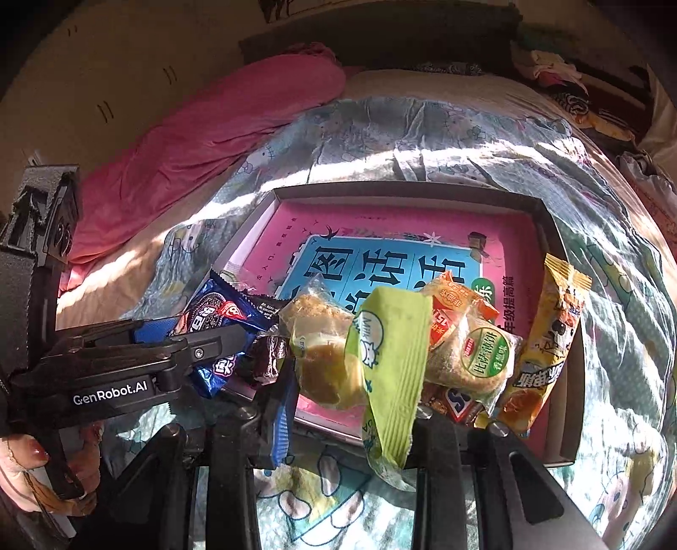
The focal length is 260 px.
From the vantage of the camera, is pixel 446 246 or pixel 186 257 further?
pixel 186 257

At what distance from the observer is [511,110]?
1.462ft

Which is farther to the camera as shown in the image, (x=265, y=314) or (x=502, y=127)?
(x=502, y=127)

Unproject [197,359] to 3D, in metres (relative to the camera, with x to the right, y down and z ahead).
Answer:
(-0.074, 0.034, 0.122)

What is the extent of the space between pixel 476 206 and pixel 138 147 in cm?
74.4

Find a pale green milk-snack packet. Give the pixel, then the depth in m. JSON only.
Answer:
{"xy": [394, 359], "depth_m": 0.080}

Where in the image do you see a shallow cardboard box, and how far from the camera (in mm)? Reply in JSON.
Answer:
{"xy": [406, 191], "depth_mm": 240}

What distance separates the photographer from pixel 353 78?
40.43 inches

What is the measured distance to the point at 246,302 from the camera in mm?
166

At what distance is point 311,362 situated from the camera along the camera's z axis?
110mm

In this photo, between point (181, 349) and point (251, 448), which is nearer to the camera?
point (251, 448)

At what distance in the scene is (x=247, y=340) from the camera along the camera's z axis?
16.0 cm

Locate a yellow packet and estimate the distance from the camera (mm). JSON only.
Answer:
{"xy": [545, 338], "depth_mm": 106}

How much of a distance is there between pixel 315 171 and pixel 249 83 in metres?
0.52

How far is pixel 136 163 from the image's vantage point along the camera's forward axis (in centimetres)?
43.5

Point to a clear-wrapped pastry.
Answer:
(317,330)

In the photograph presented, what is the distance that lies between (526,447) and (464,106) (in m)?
0.58

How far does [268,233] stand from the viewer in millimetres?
278

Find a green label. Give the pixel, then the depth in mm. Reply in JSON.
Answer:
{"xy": [474, 359], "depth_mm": 112}

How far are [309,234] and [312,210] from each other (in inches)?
1.52

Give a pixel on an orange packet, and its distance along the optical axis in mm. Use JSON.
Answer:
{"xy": [453, 300], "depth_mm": 151}

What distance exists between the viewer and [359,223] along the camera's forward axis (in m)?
0.26

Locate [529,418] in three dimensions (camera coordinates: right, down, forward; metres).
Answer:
(0.102, 0.065, 0.097)
